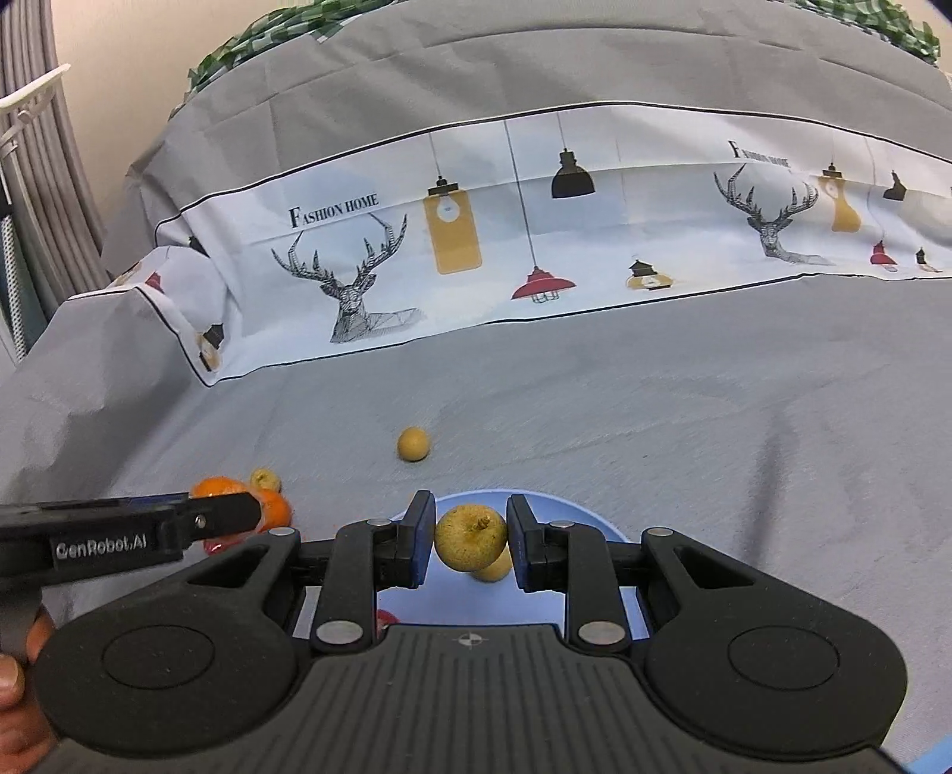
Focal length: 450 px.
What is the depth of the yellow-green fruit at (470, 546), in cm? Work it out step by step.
Physical size ≈ 2.1 cm
Edge pixels: (470, 503), (470, 571)
Size in pixels = 571 − 503 = 68 px
Depth = focal length × physical size ÷ size in pixels = 450 × 2.1 ÷ 68 = 13.9 cm
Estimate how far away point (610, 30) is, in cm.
42.7
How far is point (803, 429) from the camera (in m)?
0.30
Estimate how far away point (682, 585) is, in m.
0.07
